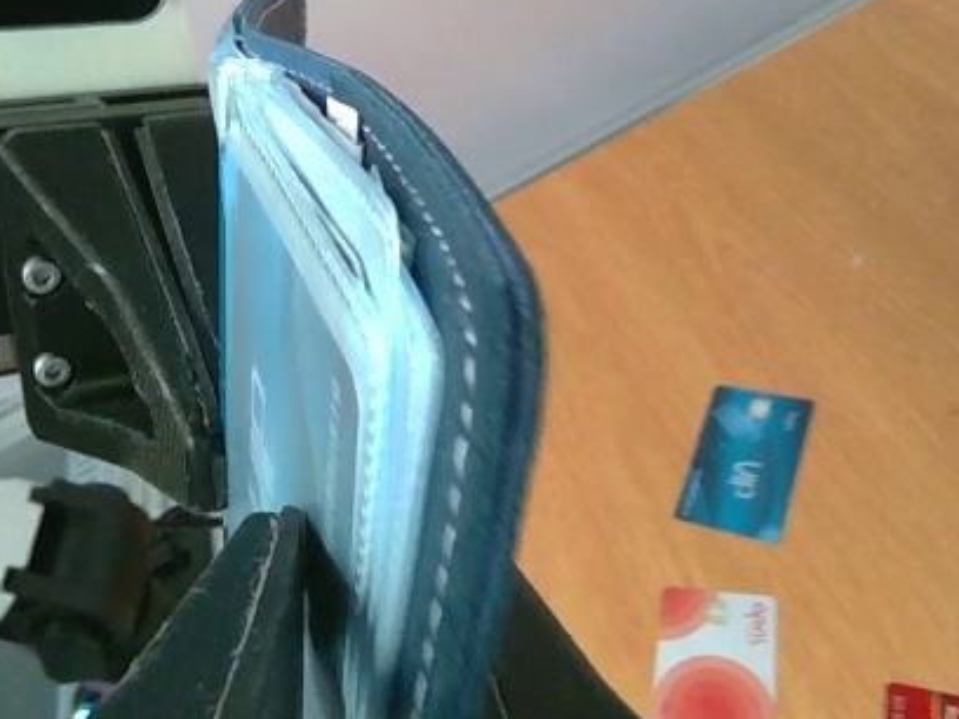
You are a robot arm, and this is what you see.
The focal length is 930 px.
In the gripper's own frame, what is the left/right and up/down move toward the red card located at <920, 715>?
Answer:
right by 23.4 cm and down by 27.8 cm
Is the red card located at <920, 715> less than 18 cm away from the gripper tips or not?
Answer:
nope
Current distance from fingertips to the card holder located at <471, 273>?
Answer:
~4.5 cm
